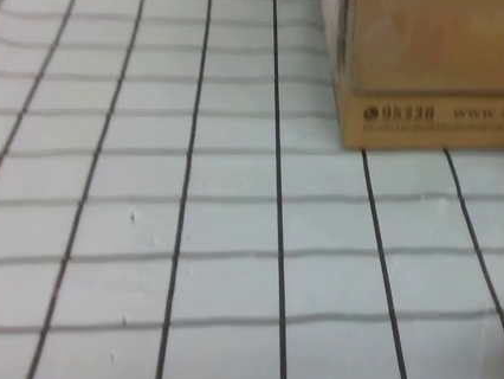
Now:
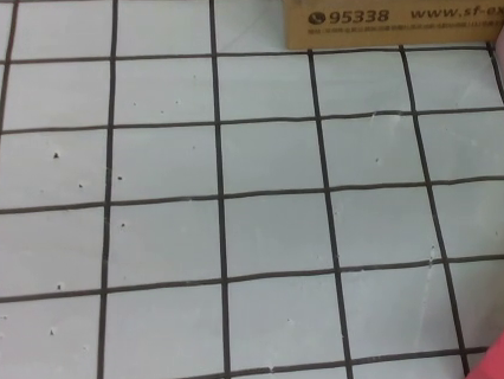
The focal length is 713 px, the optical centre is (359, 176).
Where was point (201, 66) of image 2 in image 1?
[266, 160]
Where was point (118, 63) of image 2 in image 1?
[194, 157]
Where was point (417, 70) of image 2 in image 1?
[461, 165]
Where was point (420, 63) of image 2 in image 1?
[463, 161]
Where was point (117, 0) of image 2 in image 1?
[197, 115]
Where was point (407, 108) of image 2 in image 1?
[454, 192]
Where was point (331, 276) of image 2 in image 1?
[387, 322]
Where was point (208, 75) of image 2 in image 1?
[272, 165]
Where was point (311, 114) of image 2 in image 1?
[365, 194]
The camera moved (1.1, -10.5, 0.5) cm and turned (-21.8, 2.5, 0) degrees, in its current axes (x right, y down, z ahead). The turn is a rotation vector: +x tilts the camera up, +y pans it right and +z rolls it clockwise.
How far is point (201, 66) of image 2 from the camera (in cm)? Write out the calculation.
Match in image 1: (266, 160)
Lens distortion: small
Corrected for the turn = (266, 160) rotated by (21.8, -2.5, 0) degrees = (224, -129)
Parallax in y = -129 - 66 = -195 px
Pixels from centre = -129 - 176 = -305 px
Depth = (focal length * move down - pixels from centre * move ahead) / parallax = (713 * (-10.5) - (-305) * 0.5) / (-195) = (-7486.5 - (-152.5)) / (-195) = -7334 / (-195) = 37.6 cm
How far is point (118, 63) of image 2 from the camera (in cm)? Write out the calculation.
Match in image 1: (194, 157)
Lens distortion: small
Corrected for the turn = (194, 157) rotated by (21.8, -2.5, 0) degrees = (144, -134)
Parallax in y = -134 - 63 = -197 px
Pixels from centre = -134 - 176 = -310 px
Depth = (focal length * move down - pixels from centre * move ahead) / parallax = (713 * (-10.5) - (-310) * 0.5) / (-197) = (-7486.5 - (-155)) / (-197) = -7331.5 / (-197) = 37.2 cm
